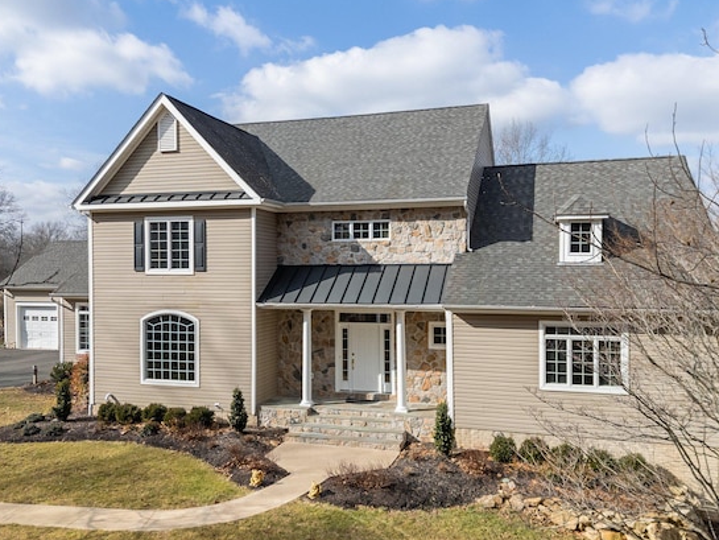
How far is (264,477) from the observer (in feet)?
39.2

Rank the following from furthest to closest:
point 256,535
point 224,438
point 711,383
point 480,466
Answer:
point 224,438 → point 480,466 → point 256,535 → point 711,383

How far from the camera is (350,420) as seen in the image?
1508cm

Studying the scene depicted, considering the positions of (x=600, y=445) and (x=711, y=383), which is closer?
(x=711, y=383)

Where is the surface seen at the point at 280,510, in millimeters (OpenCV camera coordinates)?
(-1560, 4732, 10415)

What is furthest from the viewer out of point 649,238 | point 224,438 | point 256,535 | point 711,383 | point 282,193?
point 282,193

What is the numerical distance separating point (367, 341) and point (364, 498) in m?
6.45

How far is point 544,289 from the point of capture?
43.3 ft

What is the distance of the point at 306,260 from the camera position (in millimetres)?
17217

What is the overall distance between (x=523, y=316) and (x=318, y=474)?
624 centimetres

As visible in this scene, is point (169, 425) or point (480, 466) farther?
point (169, 425)

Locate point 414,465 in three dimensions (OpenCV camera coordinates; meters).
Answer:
(1.32, 4.65, 12.59)

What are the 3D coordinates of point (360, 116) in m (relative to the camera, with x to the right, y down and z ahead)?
(0.05, -5.81, 20.30)

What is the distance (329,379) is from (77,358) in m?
12.4

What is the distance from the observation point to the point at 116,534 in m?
9.43

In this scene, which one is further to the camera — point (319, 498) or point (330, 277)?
point (330, 277)

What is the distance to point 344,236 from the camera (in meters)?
17.1

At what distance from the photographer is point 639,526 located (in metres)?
9.17

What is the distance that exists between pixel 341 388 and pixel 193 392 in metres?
4.54

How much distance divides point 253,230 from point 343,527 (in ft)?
29.3

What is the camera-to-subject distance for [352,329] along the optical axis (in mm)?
16879

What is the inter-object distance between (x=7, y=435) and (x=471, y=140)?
54.5 feet

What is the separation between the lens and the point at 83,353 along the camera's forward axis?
23.0 metres
